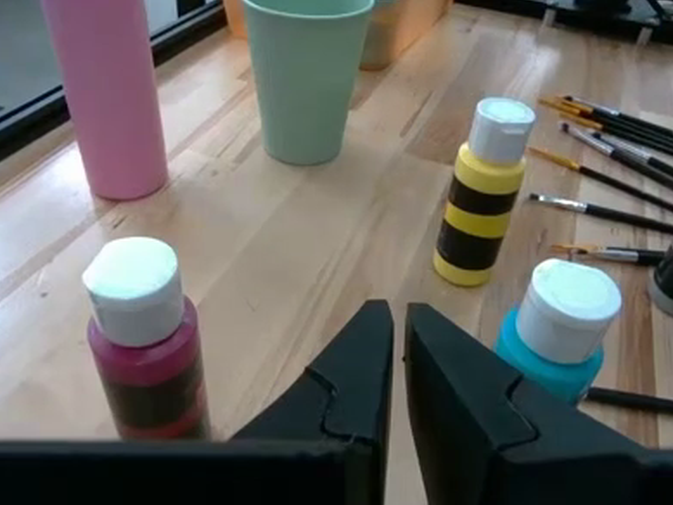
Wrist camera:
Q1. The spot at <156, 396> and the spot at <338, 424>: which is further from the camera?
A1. The spot at <156, 396>.

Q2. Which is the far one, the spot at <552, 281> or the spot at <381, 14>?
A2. The spot at <381, 14>.

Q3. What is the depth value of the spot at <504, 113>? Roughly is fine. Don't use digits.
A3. Two hundred fifty-eight millimetres.

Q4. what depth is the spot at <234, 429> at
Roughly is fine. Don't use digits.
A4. Two hundred thirty-three millimetres.

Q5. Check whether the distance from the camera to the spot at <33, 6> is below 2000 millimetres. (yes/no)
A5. No.

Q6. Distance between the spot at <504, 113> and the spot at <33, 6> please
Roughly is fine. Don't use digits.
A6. Three thousand five hundred six millimetres.

